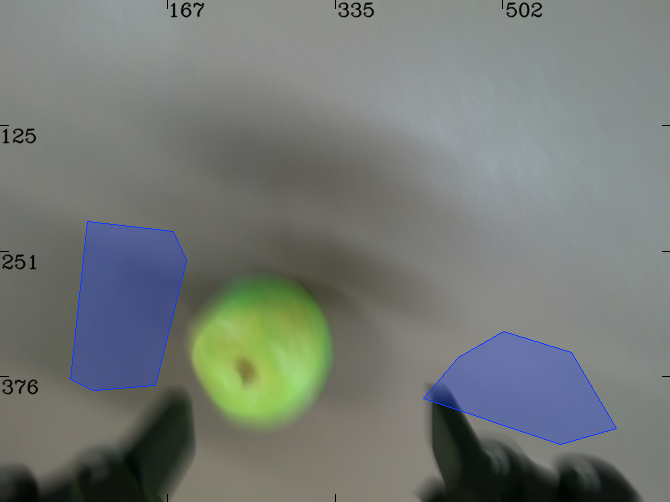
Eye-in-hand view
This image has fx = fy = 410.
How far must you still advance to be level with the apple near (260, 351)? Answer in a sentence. The fingertips would draw even with the apple near (260, 351) after a forward move of 44 mm.
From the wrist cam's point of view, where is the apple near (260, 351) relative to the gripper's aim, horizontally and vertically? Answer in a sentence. To face the apple near (260, 351) head-on, the hand should translate 28 mm left and 4 mm up.
